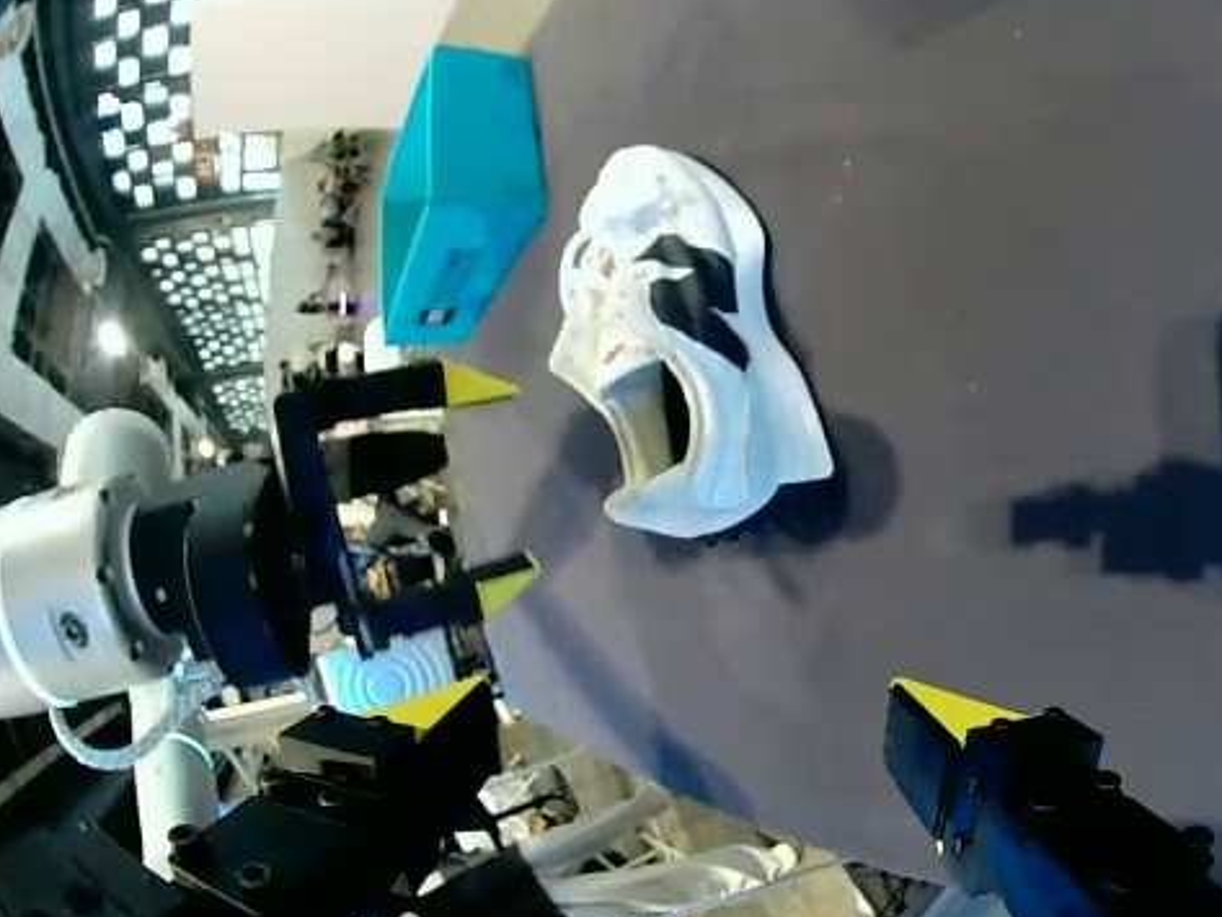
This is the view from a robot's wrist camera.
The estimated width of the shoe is 0.132 metres.
